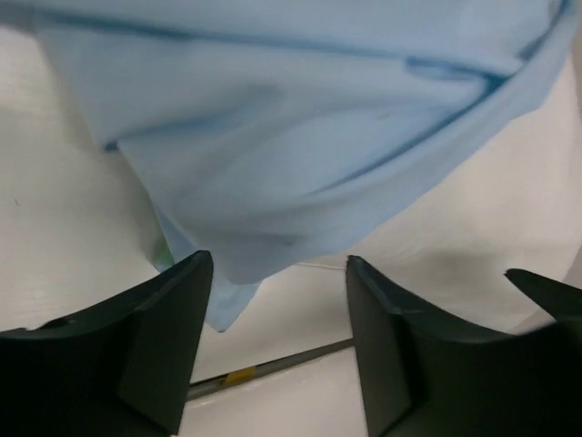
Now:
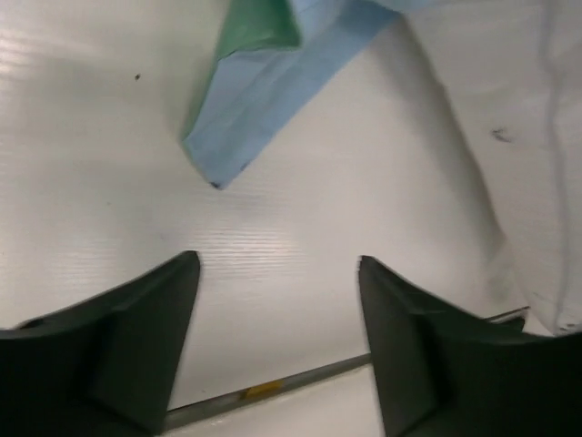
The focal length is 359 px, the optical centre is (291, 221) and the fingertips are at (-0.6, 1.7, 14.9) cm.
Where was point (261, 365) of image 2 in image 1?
[238, 353]
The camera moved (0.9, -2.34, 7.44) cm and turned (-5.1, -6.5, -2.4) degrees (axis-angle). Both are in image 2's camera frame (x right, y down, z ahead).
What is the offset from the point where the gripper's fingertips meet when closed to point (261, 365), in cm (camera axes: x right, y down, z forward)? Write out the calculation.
Same point in image 1: (238, 353)
Lens distortion: small
Without the rotation = (238, 353) rotated by (5.1, 6.5, 2.4) degrees = (275, 315)
Parallax in y = 315 − 365 = -50 px
Pixels from centre = 315 − 221 = 94 px
Depth = (focal length × move down − pixels from centre × move ahead) ÷ parallax = (359 × (-2.34) − 94 × 7.44) ÷ (-50) = (-840.06 − 699.36) ÷ (-50) = -1539.42 ÷ (-50) = 30.8 cm
Right of the camera = (x − centre x) × depth ÷ focal length = (261 − 291) × 30.8 ÷ 359 = -2.6 cm
Down from the camera = (y − centre y) × depth ÷ focal length = (365 − 221) × 30.8 ÷ 359 = 12.4 cm
From the fingertips = (right, down, depth) − fingertips = (-2.6, 12.4, 30.8) − (-0.6, 1.7, 14.9) = (-2.0, 10.7, 15.9) cm
Is that point where the fingertips would close? no
